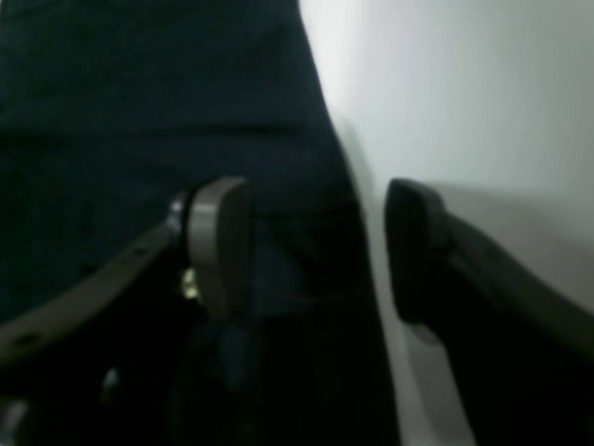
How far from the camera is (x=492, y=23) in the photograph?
0.101 metres

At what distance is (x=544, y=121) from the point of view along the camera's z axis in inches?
3.81

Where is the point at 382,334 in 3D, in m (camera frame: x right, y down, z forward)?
(0.029, 0.038, 0.113)

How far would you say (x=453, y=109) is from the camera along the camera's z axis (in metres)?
0.106

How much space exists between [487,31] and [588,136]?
0.043 metres

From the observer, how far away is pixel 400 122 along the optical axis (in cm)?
11.3

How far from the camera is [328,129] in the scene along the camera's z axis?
12.5 centimetres

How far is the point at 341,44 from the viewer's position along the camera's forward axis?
0.391 ft

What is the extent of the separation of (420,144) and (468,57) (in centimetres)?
2.9

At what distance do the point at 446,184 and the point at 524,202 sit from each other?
2.3cm

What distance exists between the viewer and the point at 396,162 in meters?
0.114

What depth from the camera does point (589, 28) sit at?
91 mm

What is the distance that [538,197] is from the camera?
0.099m

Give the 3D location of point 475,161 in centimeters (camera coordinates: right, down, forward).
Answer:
(5.7, -1.9, 10.4)

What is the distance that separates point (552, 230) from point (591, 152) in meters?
0.025

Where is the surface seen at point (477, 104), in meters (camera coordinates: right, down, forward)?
(0.057, -0.037, 0.103)
